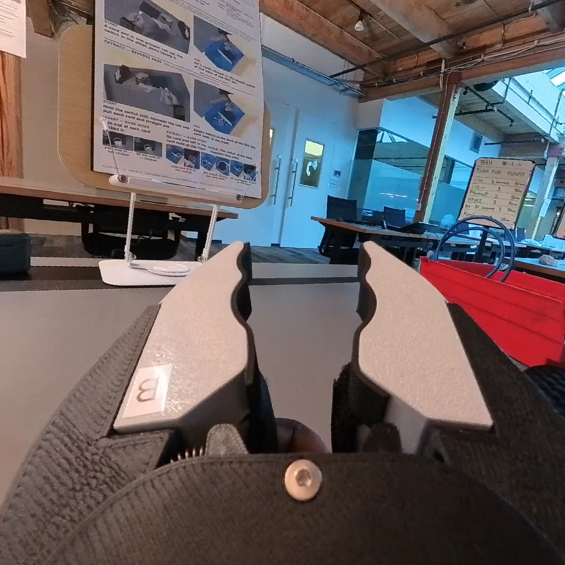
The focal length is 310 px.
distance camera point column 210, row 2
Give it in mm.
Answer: 559 mm
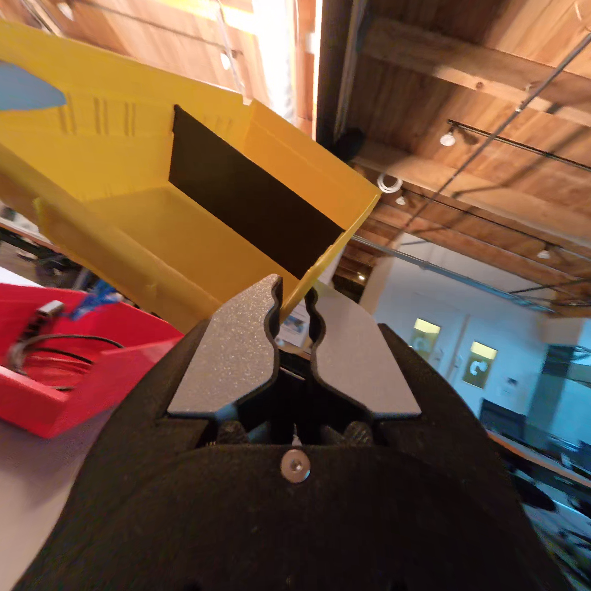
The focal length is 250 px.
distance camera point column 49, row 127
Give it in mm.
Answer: 162 mm
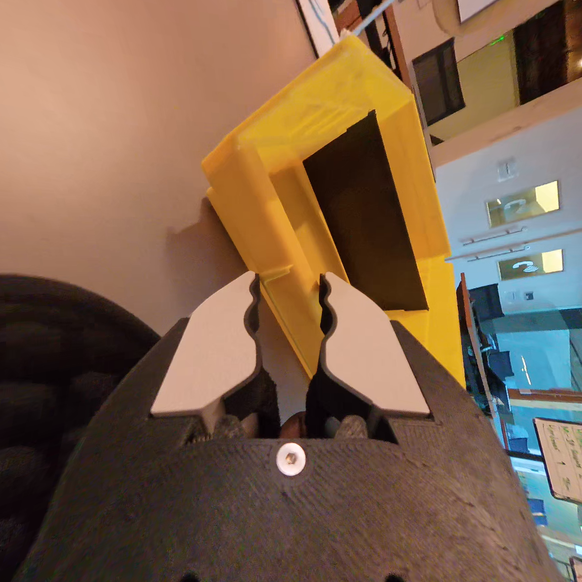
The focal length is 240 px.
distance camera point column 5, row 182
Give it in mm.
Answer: 84 mm
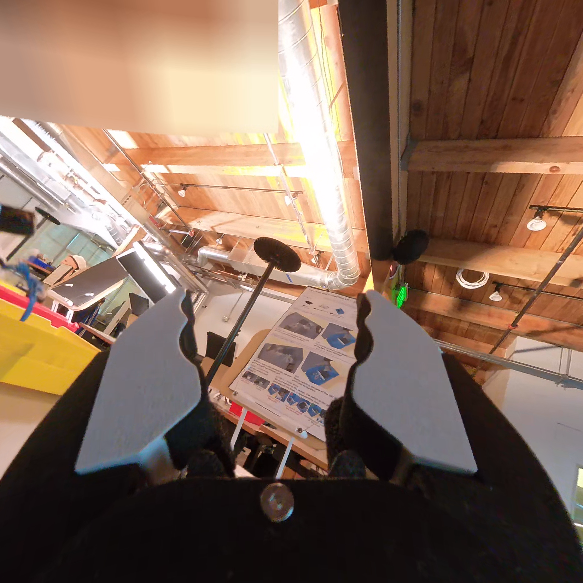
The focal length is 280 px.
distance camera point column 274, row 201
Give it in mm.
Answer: 4259 mm
